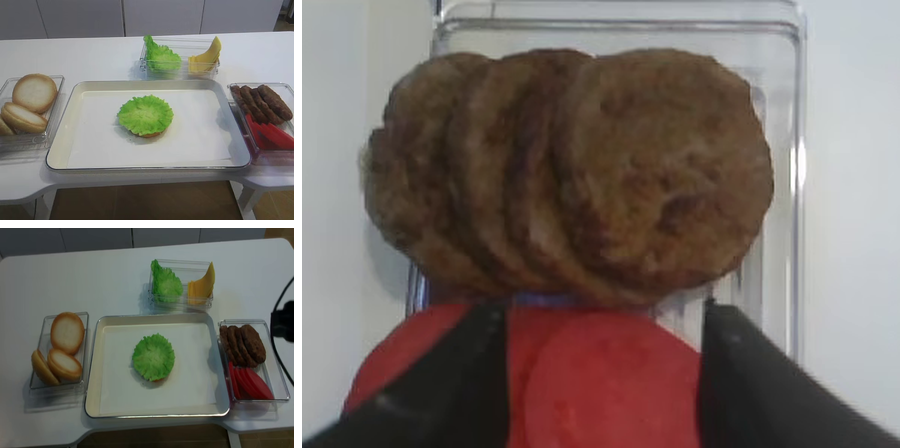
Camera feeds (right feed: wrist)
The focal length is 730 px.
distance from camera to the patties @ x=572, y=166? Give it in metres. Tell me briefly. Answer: 0.231 meters or so.
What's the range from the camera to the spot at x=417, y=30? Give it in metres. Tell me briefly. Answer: Maybe 0.316 meters.
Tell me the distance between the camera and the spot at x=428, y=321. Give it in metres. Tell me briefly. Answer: Maybe 0.242 meters.
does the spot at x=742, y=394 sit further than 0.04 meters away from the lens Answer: yes
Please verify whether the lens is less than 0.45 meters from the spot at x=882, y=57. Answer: yes
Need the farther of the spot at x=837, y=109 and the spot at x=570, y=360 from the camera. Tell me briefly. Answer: The spot at x=837, y=109 is more distant.
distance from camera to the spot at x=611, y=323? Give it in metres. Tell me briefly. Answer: Depth: 0.264 meters.
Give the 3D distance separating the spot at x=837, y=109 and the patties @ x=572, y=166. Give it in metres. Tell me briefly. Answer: Roughly 0.128 meters.
